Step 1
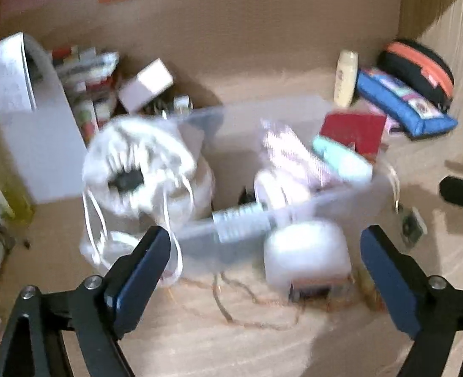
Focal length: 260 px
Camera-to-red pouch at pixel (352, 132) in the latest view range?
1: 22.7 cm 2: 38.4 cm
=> 1
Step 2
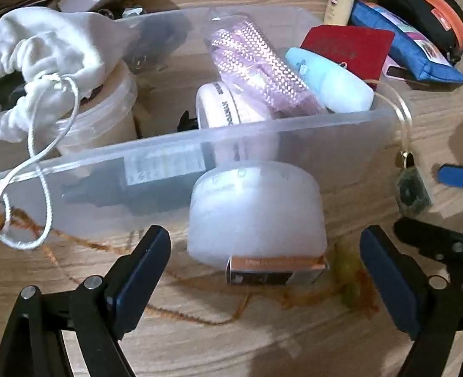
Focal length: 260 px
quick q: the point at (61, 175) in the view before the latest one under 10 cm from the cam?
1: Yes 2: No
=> 2
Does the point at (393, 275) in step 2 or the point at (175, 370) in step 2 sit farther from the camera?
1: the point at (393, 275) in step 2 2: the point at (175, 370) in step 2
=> 2
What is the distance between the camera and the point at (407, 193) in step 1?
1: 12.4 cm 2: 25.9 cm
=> 2
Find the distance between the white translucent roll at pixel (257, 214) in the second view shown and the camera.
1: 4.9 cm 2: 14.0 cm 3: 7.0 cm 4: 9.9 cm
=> 4
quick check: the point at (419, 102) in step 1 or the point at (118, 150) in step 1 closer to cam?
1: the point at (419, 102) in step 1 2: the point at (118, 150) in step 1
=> 2
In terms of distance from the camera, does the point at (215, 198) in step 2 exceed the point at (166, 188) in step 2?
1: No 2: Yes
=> 1
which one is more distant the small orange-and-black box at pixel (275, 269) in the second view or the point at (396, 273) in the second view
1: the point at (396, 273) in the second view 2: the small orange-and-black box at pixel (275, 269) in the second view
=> 2
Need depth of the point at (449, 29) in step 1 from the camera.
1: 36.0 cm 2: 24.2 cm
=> 2
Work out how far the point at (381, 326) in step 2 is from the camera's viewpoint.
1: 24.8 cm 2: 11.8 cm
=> 2
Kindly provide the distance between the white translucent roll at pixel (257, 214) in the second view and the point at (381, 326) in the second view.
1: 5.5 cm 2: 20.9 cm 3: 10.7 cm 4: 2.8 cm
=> 3
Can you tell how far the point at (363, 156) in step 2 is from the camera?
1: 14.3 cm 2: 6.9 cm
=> 1
